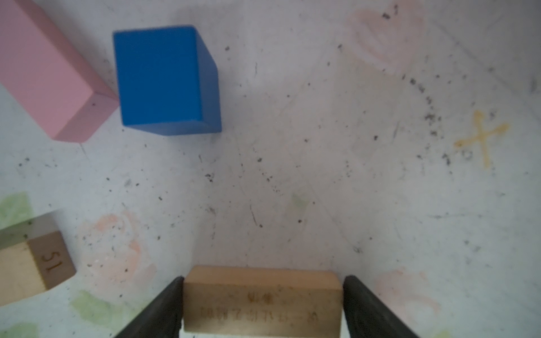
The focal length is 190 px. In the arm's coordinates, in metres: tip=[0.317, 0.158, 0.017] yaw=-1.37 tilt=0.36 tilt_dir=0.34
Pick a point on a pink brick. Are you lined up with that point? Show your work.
Pink brick: at (48, 76)
Spot straight below the gripper: (263, 287)
Offset right in the picture ≈ -0.093 m
Offset up in the picture ≈ 0.093 m
Picture right, in the arm's axes = (cos(yaw), sin(yaw)) = (cos(-1.37), sin(-1.37)) = (0.199, -0.980)
Picture up, in the arm's axes = (-sin(yaw), cos(yaw)) = (0.980, 0.199)
Move = offset right * picture right + offset up * picture up = -0.093 * (0.199, -0.980) + 0.093 * (0.980, 0.199) = (0.073, 0.110) m
New position = tip + move = (0.317, 0.158) + (0.073, 0.110) = (0.390, 0.268) m
Length of the move = sqrt(0.073^2 + 0.110^2) = 0.132 m
Lined up (within 0.02 m)? 0.132 >= 0.02, so no
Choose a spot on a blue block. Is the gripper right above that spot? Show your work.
Blue block: at (166, 66)
Spot straight below the gripper: (263, 287)
Offset right in the picture ≈ -0.032 m
Offset up in the picture ≈ 0.089 m
Picture right, in the arm's axes = (cos(yaw), sin(yaw)) = (cos(-1.37), sin(-1.37)) = (0.199, -0.980)
Picture up, in the arm's axes = (-sin(yaw), cos(yaw)) = (0.980, 0.199)
Move = offset right * picture right + offset up * picture up = -0.032 * (0.199, -0.980) + 0.089 * (0.980, 0.199) = (0.081, 0.049) m
New position = tip + move = (0.317, 0.158) + (0.081, 0.049) = (0.398, 0.207) m
Length of the move = sqrt(0.081^2 + 0.049^2) = 0.095 m
Lined up (within 0.02 m)? 0.095 >= 0.02, so no
